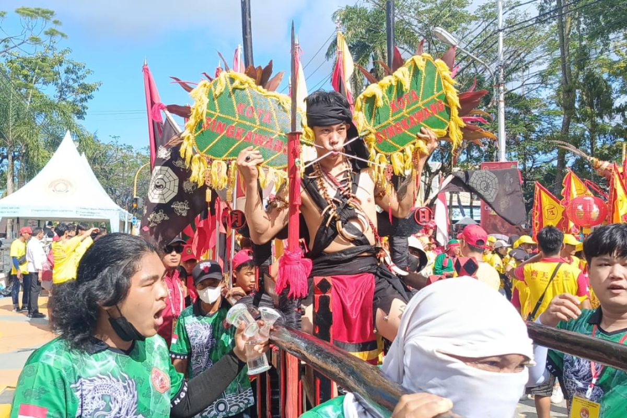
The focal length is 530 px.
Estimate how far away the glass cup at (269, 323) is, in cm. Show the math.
Edge pixels: (268, 307), (268, 339)
True size ≈ 12.6 cm
Apparent size = 339 - 307 = 32 px
Distance from the camera = focal length * true size / apparent size = 530 * 12.6 / 32 = 208.7 cm
